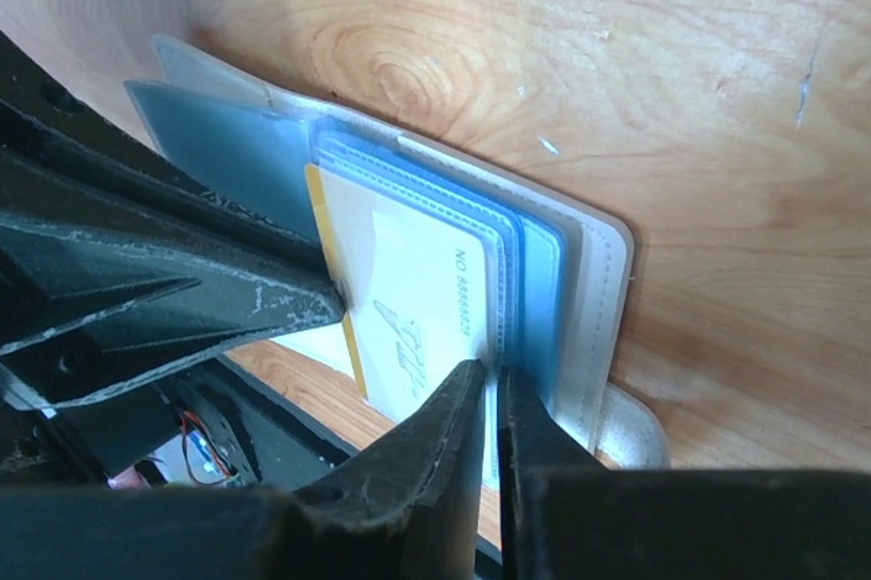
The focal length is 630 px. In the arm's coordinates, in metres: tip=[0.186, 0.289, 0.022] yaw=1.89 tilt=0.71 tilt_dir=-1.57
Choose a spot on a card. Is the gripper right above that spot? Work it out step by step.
Card: pixel (405, 297)
Where the gripper would land: (518, 352)
Error right in the image: about -0.024 m
Error up in the image: about 0.013 m
Image right, in the arm's axes = (cos(yaw), sin(yaw)) = (cos(1.89), sin(1.89)) = (-0.314, 0.949)
Image up, in the arm's axes = (-sin(yaw), cos(yaw)) = (-0.949, -0.314)
Move = error right * image right + error up * image up = -0.024 * (-0.314, 0.949) + 0.013 * (-0.949, -0.314) = (-0.005, -0.027) m
New position = tip + move = (0.186, 0.289) + (-0.005, -0.027) = (0.181, 0.262) m
Length of the move = sqrt((-0.005)^2 + (-0.027)^2) = 0.027 m
Lined up (within 0.02 m)? 0.027 >= 0.02, so no
